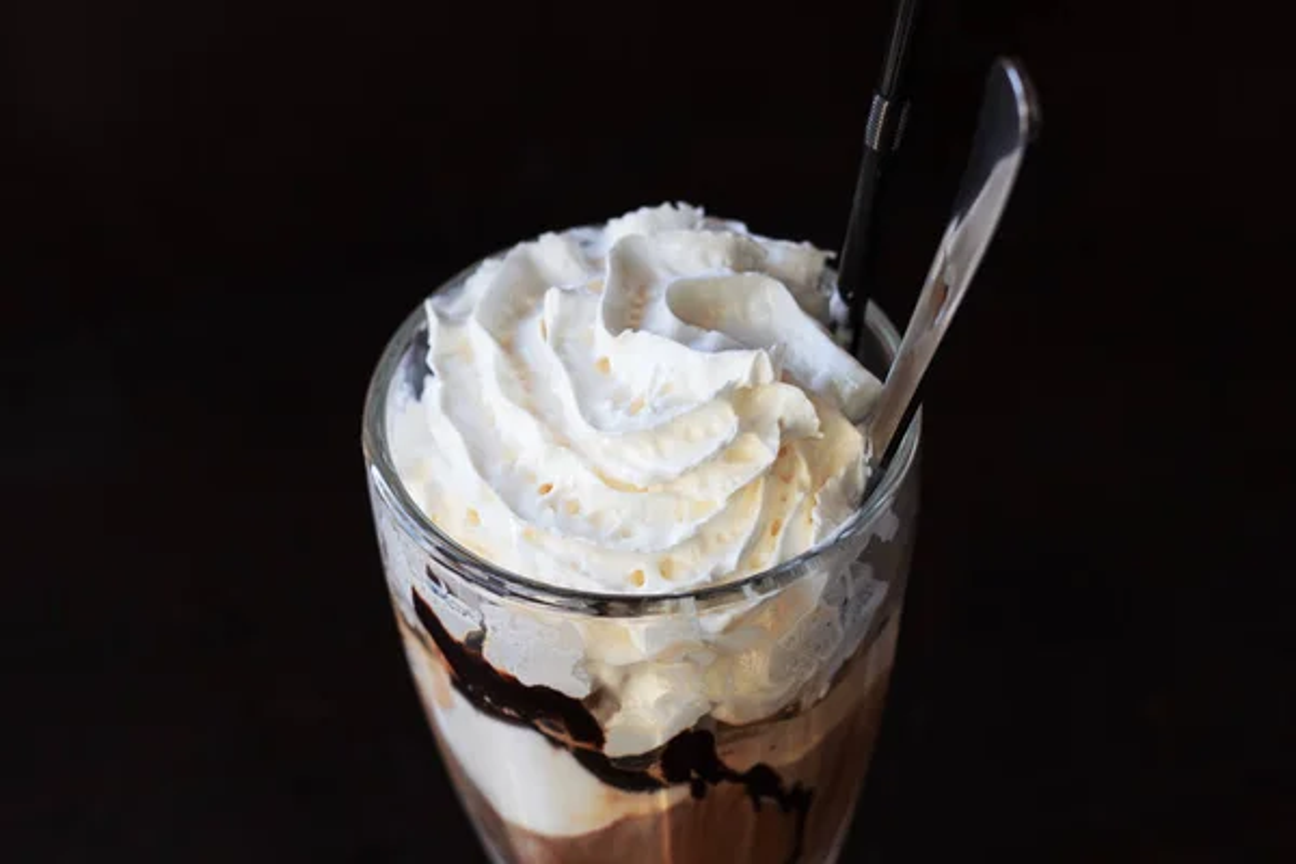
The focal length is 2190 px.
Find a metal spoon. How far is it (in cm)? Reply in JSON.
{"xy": [957, 245], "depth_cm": 30.4}
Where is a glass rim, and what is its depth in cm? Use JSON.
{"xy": [601, 599], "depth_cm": 30.4}
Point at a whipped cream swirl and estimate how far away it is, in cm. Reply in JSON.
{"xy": [638, 409], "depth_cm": 32.8}
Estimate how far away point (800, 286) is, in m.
0.353
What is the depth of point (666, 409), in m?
0.325
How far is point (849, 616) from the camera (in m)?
0.324
